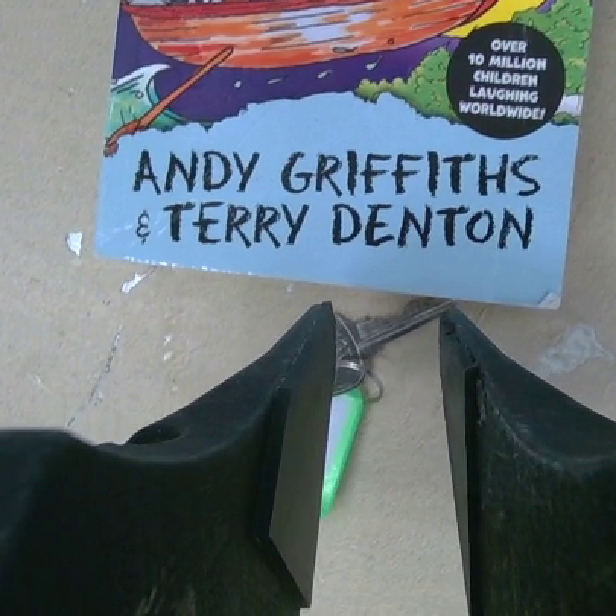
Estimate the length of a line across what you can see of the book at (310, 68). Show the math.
Physical span ≈ 12.8 cm
Edges: (115, 48), (582, 98)
Span in the image = √((582 - 115)² + (98 - 48)²) = 470 px
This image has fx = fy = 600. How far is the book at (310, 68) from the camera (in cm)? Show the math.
Depth = focal length · physical span / span in the image = 600 · 12.8 / 470 = 16.3 cm
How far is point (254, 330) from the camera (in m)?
0.184
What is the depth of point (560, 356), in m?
0.184
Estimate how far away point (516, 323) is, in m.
0.184
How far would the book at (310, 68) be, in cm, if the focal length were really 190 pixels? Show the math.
Depth = focal length · physical span / span in the image = 190 · 12.8 / 470 = 5.2 cm
